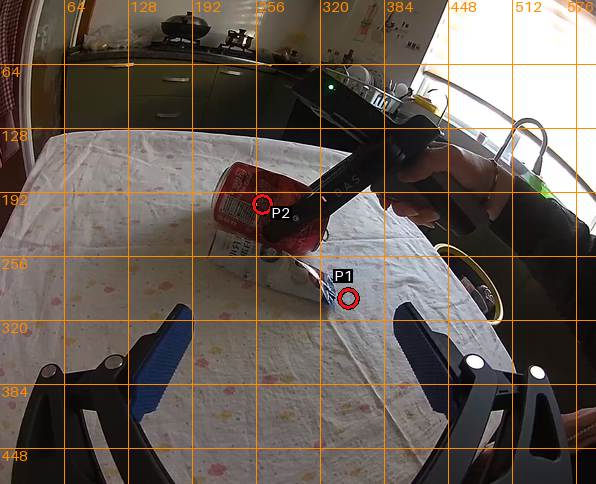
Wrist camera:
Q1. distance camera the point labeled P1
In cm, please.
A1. 25 centimetres

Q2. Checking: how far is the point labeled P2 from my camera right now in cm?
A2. 24 centimetres

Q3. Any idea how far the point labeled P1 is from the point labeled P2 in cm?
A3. 12 centimetres

